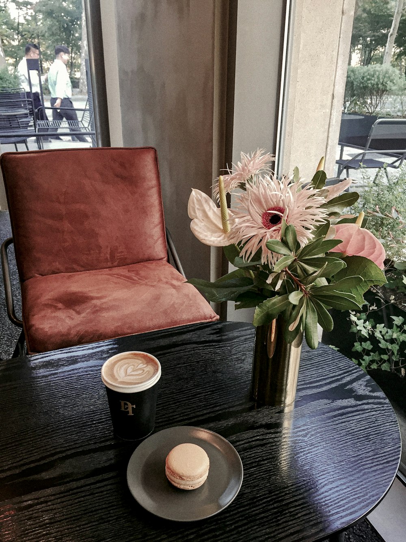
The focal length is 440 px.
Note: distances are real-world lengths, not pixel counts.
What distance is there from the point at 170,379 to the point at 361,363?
0.86 m

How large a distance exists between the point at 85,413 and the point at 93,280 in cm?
85

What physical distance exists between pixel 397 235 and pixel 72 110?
2.93m

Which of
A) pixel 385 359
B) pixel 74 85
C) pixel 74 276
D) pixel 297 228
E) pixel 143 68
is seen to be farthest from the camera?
pixel 74 85

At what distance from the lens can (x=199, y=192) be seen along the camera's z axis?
73 centimetres

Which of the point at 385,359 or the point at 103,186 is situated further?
the point at 103,186

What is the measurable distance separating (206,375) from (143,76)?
2.18m

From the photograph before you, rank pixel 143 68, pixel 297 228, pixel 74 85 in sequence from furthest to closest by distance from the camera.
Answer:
pixel 74 85, pixel 143 68, pixel 297 228

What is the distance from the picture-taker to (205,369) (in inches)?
37.9

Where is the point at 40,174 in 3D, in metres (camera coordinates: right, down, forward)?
(-0.60, -0.36, 1.64)

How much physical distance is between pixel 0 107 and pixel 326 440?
12.1 ft

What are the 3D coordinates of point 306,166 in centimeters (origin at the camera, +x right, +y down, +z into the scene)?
(41, -42, 175)

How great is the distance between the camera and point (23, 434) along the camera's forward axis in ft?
2.56

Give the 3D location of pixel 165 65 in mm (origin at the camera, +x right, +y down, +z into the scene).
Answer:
(-191, -1052, 2252)

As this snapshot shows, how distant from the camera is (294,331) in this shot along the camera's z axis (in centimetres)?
68

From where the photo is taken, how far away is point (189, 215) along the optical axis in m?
0.72

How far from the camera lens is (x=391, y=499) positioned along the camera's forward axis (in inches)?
50.8

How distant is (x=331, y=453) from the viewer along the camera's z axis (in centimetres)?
73

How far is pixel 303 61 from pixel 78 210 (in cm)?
101

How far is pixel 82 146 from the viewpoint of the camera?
3.56 metres

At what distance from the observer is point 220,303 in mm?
2131

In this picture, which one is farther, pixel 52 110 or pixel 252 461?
pixel 52 110
